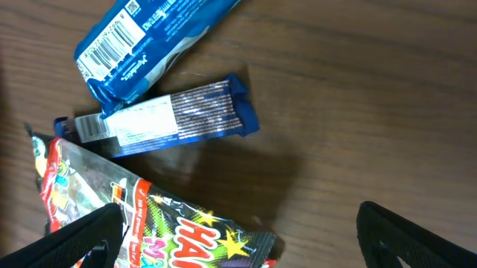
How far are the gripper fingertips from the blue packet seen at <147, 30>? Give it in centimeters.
I estimate 10.0 cm.
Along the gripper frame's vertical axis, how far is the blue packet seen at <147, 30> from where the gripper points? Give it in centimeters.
Move the gripper 6.8 cm up.
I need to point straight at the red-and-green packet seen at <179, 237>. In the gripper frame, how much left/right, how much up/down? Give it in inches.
Go 1.2 in left and 1.3 in down.
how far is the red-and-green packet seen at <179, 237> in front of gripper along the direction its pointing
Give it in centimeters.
About 2.2 cm along the axis.
